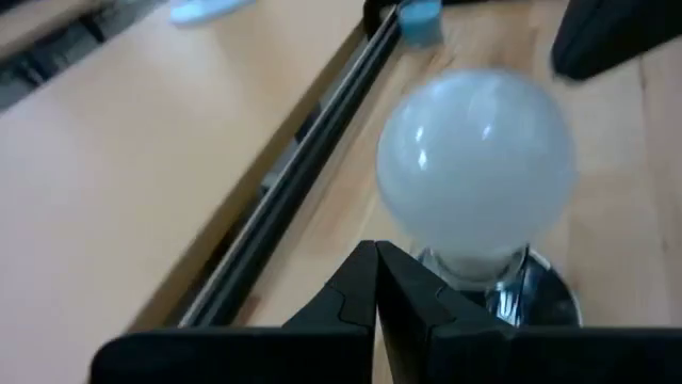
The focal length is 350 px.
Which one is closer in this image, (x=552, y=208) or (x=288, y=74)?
(x=552, y=208)

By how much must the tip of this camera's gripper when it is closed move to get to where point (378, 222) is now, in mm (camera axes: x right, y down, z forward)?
(16, 2, 153)

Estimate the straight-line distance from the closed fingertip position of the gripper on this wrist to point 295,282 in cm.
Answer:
15.2

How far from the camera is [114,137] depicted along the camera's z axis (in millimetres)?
485

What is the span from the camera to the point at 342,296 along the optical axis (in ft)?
0.222

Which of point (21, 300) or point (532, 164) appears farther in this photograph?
point (21, 300)

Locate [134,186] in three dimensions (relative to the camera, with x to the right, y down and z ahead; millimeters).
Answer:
(-234, -10, 384)

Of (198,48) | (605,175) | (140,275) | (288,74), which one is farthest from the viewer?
(198,48)

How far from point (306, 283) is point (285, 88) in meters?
0.274

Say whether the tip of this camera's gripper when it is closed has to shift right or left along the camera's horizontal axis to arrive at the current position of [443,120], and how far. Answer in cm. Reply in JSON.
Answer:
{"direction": "right", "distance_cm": 2.0}

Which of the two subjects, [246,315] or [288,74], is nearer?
[246,315]

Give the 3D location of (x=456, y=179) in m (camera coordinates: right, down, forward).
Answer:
(0.033, -0.005, 0.101)

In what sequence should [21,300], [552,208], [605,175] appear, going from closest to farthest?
[552,208]
[605,175]
[21,300]

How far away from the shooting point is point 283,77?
0.453m

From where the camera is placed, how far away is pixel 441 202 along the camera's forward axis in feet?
0.345

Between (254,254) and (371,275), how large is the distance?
0.195m

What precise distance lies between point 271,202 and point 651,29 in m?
0.247

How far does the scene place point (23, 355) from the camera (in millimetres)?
266

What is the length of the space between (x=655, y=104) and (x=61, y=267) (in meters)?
0.531

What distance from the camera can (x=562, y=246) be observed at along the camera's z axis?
8.28 inches

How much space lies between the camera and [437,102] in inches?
4.17

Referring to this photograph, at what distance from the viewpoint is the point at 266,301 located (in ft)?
0.804

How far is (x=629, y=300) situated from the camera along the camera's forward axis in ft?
0.597

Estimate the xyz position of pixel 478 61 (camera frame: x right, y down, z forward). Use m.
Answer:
(0.143, -0.142, 0.364)

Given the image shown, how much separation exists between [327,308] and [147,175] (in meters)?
0.396

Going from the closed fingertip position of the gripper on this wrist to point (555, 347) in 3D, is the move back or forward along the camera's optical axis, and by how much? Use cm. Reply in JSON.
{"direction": "back", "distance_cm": 7.5}

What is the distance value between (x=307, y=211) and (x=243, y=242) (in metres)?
0.058
